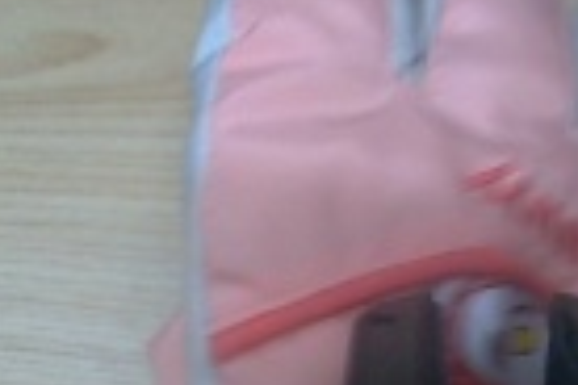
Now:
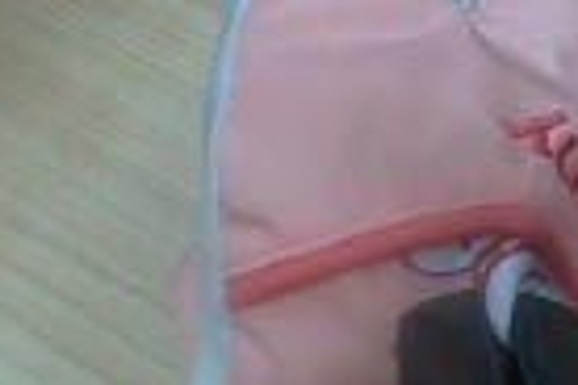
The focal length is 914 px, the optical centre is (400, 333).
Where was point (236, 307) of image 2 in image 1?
moved
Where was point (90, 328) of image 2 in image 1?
out of view
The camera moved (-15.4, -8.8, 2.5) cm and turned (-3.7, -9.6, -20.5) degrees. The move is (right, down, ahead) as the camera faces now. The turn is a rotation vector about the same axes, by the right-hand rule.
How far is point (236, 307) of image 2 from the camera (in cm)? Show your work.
Same point in image 1: it moved, so can't triangulate
Estimated depth: about 11.4 cm
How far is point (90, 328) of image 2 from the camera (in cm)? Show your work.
Same point in image 1: out of view, so can't triangulate
Estimated depth: about 19.5 cm
